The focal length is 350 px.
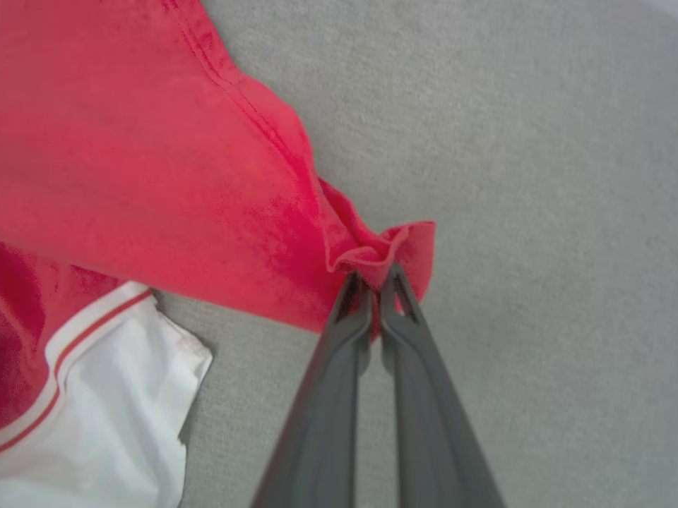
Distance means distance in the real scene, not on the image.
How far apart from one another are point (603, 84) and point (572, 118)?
0.138ft

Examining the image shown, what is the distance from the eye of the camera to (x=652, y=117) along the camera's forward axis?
23.2cm

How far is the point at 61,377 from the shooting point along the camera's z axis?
0.192 m

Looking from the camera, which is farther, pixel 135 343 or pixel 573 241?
pixel 573 241

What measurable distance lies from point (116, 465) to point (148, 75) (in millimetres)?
225

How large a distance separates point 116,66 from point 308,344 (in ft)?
0.670

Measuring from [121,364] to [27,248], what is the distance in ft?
0.276

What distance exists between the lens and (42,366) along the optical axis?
20.1 cm

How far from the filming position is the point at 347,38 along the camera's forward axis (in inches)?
8.59

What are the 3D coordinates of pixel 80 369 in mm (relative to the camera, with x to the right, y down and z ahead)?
(-137, 61, 192)

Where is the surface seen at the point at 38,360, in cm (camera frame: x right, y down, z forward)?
(-16.8, 6.0, 20.2)

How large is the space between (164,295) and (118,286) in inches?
0.98

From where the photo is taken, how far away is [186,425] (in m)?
0.211

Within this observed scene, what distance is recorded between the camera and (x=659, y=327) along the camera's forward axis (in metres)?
0.225

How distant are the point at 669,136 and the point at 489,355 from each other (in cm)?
21.8

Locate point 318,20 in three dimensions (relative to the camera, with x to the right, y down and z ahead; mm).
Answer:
(-13, -150, 218)

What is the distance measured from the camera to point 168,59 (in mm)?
217

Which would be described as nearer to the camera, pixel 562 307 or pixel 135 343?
pixel 135 343

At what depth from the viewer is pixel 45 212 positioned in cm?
20.2

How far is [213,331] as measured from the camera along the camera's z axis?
20.8 cm
